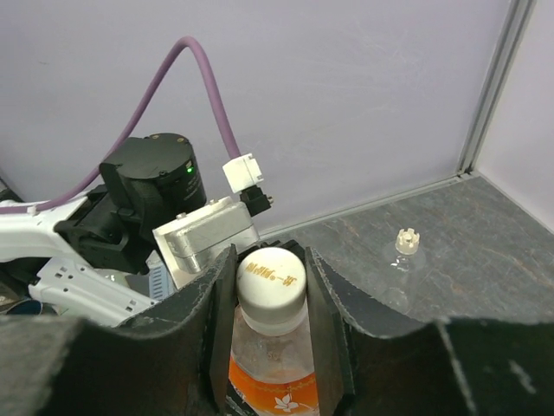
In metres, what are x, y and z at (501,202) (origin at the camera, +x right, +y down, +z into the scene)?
(0.532, -0.015, 0.788)

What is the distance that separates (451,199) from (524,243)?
0.17 m

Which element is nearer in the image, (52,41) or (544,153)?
(52,41)

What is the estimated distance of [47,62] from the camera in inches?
19.79

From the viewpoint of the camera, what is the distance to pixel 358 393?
0.06 meters

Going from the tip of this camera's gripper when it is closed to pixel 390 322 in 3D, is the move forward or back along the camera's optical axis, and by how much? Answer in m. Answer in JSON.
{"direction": "back", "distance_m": 0.078}

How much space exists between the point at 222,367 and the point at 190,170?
164 mm

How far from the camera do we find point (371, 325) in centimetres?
6.9

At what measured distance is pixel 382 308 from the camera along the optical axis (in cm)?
8.3

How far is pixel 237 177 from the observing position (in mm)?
197

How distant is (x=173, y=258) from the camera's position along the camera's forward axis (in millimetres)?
198

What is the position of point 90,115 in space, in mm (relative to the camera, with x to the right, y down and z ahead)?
(-314, -157, 568)

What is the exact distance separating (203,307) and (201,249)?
0.09m

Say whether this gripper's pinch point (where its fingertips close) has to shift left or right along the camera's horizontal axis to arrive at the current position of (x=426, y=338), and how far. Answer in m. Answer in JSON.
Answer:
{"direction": "right", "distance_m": 0.019}

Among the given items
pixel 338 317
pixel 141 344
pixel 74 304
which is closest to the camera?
pixel 141 344

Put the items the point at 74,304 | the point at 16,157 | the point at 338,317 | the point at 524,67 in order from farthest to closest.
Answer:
the point at 524,67 → the point at 16,157 → the point at 74,304 → the point at 338,317

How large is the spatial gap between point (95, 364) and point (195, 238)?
132mm

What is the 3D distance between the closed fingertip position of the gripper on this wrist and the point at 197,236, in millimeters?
43

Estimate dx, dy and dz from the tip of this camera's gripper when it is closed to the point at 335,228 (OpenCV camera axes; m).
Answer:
(0.141, 0.025, 0.637)

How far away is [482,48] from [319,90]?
37.1cm

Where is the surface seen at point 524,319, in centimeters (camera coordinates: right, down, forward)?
(43.4, 19.3, 58.4)

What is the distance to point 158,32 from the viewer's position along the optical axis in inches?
20.44

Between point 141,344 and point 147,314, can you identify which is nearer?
point 141,344

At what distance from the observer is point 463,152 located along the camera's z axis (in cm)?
89.1

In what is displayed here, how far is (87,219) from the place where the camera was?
1.023 ft

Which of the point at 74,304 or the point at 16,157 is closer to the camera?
the point at 74,304
